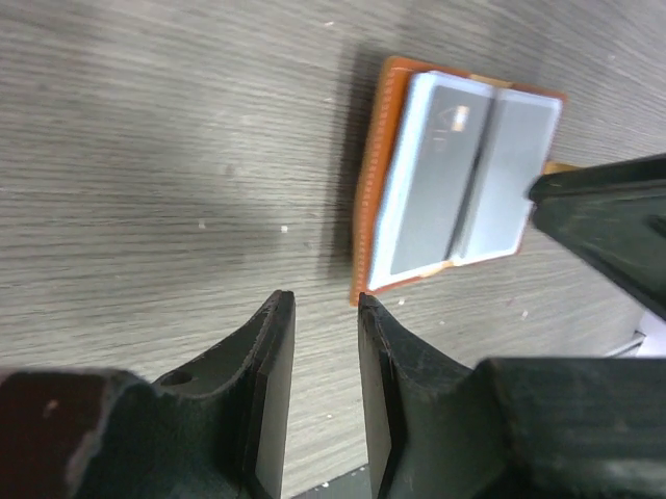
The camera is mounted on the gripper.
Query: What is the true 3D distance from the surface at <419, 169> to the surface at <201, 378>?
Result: 13.8 centimeters
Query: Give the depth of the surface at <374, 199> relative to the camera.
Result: 17.1 centimeters
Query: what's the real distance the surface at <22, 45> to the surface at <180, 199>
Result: 5.7 centimeters
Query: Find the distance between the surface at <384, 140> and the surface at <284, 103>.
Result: 4.1 centimeters
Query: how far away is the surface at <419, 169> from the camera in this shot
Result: 18.0 centimeters
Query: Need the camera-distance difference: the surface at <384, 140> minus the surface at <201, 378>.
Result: 9.0 centimeters
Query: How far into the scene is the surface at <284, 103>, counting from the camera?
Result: 14.7 centimeters
